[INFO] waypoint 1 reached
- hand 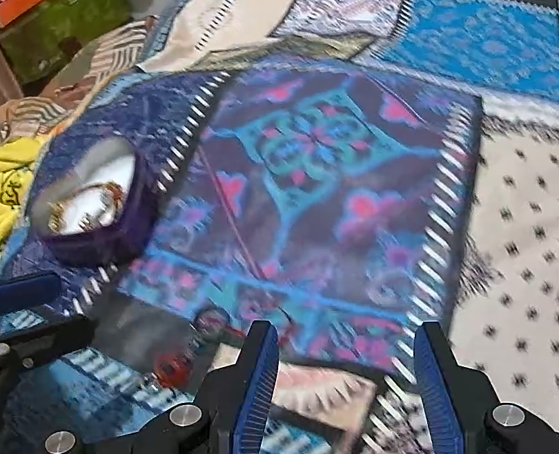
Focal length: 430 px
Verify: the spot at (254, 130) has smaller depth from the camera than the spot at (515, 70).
Yes
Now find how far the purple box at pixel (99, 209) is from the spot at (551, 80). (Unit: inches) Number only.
17.9
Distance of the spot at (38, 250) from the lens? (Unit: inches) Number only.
12.1
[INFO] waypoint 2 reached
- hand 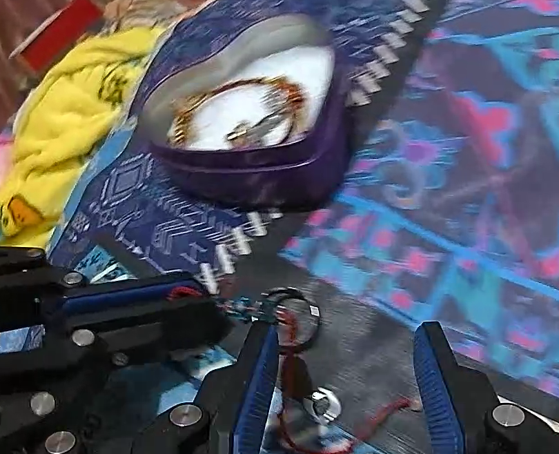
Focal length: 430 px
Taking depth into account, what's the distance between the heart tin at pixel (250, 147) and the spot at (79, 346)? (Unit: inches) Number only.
3.5
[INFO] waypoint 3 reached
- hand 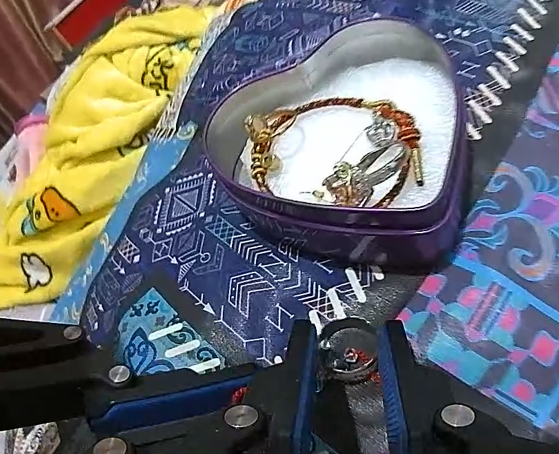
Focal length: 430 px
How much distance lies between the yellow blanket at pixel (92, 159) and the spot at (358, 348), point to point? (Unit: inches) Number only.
14.8
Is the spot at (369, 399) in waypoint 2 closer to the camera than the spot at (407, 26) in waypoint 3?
Yes
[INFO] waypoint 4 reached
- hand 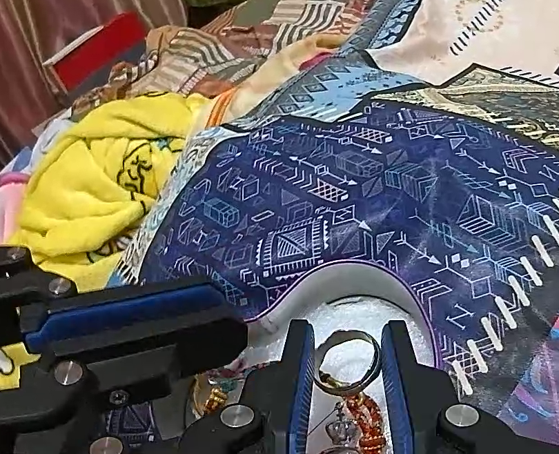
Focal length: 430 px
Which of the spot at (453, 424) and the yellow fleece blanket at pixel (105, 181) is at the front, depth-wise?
spot at (453, 424)
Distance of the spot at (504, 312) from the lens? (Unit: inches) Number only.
5.6
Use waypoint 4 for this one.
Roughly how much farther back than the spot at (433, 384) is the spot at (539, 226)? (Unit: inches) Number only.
2.6
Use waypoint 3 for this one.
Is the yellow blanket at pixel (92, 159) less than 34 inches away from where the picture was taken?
Yes
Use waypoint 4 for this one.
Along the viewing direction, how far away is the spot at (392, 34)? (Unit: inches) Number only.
15.4
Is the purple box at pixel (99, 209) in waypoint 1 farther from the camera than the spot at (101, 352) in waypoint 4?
Yes
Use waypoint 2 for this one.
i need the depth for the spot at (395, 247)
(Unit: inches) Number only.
5.9
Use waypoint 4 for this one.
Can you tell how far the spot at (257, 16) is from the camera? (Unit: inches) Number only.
36.9
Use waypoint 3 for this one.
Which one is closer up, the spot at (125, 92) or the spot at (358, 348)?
spot at (358, 348)
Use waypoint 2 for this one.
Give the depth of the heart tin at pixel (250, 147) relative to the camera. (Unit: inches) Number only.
6.0
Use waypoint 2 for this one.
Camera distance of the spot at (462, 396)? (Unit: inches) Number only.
2.9
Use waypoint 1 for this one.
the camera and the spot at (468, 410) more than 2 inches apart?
Yes
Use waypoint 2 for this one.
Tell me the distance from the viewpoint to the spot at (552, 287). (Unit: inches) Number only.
4.9
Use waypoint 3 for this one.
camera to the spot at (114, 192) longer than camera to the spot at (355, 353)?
Yes
